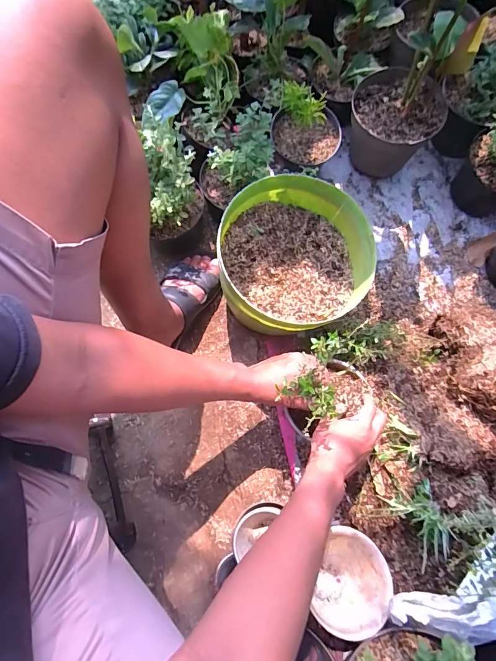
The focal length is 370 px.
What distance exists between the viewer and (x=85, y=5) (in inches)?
12.14

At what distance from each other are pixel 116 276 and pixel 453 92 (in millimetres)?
805

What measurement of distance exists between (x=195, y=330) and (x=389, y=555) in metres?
0.552

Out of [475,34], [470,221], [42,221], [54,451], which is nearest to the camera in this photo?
[42,221]

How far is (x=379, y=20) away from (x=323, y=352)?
0.777 meters

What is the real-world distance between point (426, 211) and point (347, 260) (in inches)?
12.97

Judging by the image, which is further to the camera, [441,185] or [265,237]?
[441,185]

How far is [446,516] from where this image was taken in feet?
1.852

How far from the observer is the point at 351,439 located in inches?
20.29

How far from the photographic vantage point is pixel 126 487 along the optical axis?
27.56 inches

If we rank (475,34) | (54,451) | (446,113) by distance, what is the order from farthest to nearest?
(446,113), (475,34), (54,451)

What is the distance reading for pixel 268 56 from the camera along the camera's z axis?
76.1cm

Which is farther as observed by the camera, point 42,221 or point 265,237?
point 265,237

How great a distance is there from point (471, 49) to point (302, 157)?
0.325 m

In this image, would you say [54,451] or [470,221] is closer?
[54,451]

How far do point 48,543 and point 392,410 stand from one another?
1.846 feet

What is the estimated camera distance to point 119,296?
20.34 inches

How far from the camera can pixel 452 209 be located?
0.854m

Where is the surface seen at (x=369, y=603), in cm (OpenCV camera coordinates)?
(19.7, 44.4, 59.4)

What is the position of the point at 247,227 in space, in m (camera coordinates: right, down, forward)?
(-0.001, -0.179, 0.636)

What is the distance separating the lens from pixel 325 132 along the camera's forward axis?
0.795 meters

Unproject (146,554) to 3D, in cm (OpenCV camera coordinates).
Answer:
(-18.7, 41.2, 67.4)

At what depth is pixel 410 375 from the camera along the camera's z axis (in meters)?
0.688
